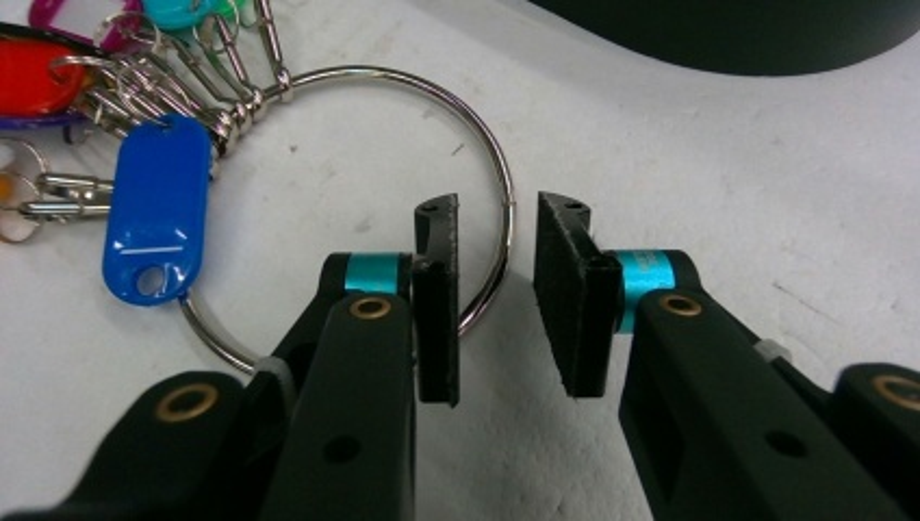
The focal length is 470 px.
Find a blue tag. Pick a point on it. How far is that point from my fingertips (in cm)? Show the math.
Where the fingertips would meet: pixel (497, 287), depth: about 11.2 cm
Blue tag: pixel (155, 237), depth: about 10.4 cm
Forward = object depth - fingertip depth = 10.4 - 11.2 = -0.8 cm
Right of the fingertips: about -7.6 cm
Down from the fingertips: about -1.1 cm
Straight-line distance = sqrt(forward^2 + right^2 + down^2) = sqrt((-0.8)^2 + (-7.6)^2 + (-1.1)^2) = 7.7 cm
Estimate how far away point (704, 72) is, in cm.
13.6
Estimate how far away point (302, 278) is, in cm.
11.1
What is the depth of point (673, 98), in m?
0.13
